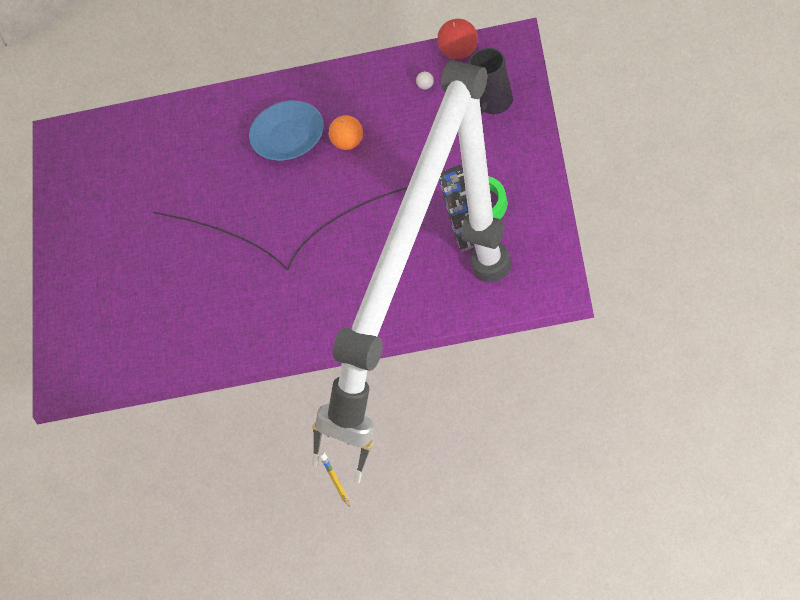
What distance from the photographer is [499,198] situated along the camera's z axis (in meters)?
3.71

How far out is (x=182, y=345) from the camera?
145.15 inches

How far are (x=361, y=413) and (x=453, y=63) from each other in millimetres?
586

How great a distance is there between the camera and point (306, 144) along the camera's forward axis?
3.89 meters

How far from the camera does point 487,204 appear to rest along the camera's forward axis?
350.2cm

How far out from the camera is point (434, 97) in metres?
3.90

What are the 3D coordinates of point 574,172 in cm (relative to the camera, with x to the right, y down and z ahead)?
(39.3, -28.7, 469.4)

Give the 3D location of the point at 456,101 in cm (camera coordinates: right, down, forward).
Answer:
(8.9, -31.2, 328.0)

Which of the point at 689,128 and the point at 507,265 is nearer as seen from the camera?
the point at 507,265

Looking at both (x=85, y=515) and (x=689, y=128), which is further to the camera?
(x=689, y=128)

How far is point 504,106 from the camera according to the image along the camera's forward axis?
3.84 meters

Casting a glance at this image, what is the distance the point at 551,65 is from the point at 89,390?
1672 millimetres

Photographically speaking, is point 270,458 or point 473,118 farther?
point 270,458

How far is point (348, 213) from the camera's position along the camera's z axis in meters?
3.79

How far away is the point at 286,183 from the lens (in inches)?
151.65

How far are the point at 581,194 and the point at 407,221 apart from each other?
1527 millimetres

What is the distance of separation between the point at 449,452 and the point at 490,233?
91.7cm

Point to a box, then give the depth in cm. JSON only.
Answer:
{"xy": [455, 201], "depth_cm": 357.3}
